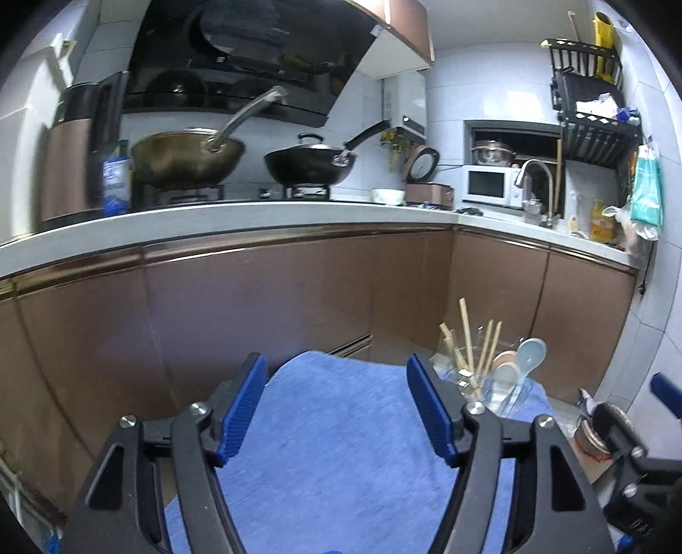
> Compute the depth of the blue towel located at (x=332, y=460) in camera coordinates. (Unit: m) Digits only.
0.32
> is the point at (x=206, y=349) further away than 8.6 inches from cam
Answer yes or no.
yes
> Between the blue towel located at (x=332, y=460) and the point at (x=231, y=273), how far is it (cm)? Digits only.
34
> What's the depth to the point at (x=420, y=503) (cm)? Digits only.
24
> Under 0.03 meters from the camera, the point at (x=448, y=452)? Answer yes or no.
no
